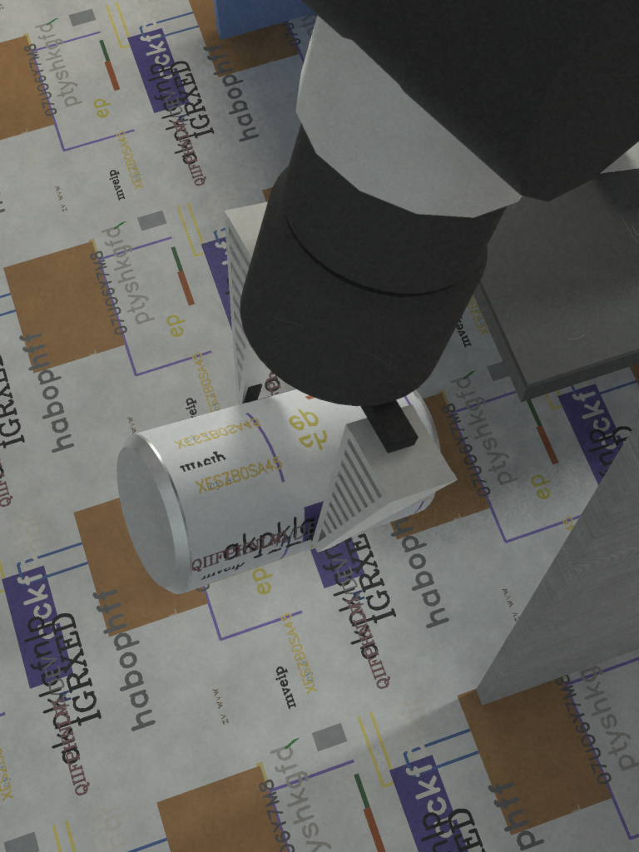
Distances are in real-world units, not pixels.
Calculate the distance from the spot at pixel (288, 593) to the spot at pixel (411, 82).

128.5cm.

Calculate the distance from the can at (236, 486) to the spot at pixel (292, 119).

142.1cm.

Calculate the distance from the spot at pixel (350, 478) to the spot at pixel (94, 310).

131.3cm.

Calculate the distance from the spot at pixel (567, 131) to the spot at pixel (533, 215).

72.5cm.

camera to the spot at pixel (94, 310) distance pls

170.2cm.

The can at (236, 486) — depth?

47.6cm.

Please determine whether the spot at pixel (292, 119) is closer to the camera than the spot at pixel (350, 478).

No.

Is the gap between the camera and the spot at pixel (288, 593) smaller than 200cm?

Yes.

